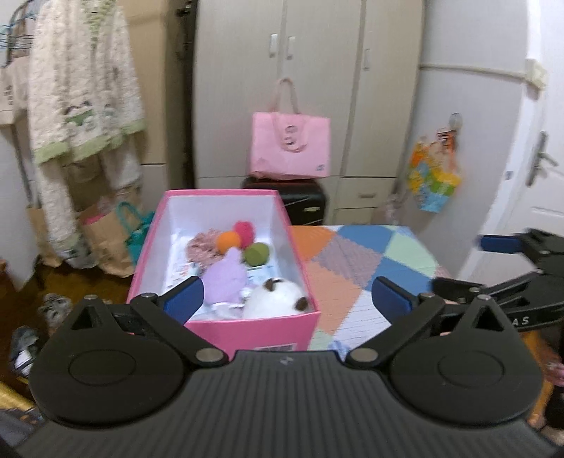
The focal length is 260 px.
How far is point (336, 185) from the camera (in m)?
1.301
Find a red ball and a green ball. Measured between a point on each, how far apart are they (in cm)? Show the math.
Red ball: pixel (244, 230), depth ≈ 46.9 cm
Green ball: pixel (256, 253), depth ≈ 44.5 cm
Gap across the image ≈ 4.5 cm
Depth gap = 46.9 - 44.5 = 2.4 cm
Straight-line distance = √(gap across the image² + depth gap²) = √(4.5² + 2.4²) = 5.1 cm
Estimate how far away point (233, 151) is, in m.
1.095
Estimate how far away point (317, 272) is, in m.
0.466
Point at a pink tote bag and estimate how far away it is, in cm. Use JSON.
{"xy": [291, 144], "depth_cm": 101.7}
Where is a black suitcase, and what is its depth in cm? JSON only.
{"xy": [302, 202], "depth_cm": 103.4}
